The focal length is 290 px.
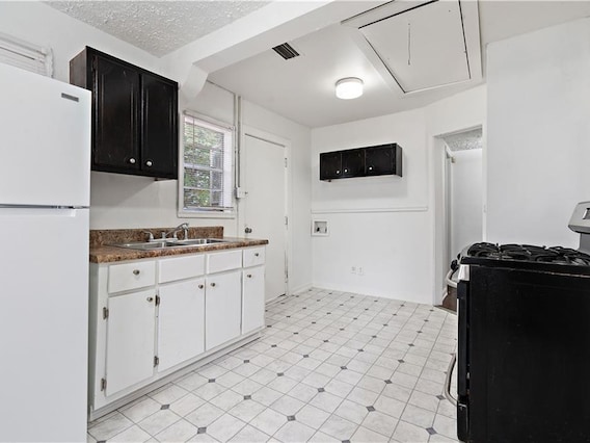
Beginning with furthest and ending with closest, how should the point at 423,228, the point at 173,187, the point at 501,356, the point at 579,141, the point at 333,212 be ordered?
1. the point at 333,212
2. the point at 423,228
3. the point at 173,187
4. the point at 579,141
5. the point at 501,356

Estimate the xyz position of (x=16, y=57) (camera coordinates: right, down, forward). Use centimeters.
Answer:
(-177, -104, 189)

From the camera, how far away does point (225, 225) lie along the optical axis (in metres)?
3.37

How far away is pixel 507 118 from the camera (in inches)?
92.0

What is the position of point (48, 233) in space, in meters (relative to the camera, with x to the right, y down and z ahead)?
(-1.13, 0.05, 1.35)

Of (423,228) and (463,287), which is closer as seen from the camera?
(463,287)

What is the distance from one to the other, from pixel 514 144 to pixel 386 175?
173 centimetres

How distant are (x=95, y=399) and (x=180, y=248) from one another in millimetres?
996

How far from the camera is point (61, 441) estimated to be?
4.58 ft

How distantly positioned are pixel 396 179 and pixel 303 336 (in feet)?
8.25

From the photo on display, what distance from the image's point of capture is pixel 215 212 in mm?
3244

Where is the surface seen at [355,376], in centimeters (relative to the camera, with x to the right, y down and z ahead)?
(45, 115, 216)

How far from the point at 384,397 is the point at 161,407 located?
1422mm

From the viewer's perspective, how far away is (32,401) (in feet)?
4.30

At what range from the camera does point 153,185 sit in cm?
265

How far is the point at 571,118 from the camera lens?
2091 mm

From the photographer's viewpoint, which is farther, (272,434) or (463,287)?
(272,434)

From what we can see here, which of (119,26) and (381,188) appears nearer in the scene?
(119,26)

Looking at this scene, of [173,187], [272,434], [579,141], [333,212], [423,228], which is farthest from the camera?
[333,212]

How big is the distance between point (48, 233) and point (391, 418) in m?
2.05

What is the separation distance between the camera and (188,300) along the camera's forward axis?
7.08 ft

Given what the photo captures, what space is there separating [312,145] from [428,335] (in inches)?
130

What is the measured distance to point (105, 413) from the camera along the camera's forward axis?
69.4 inches
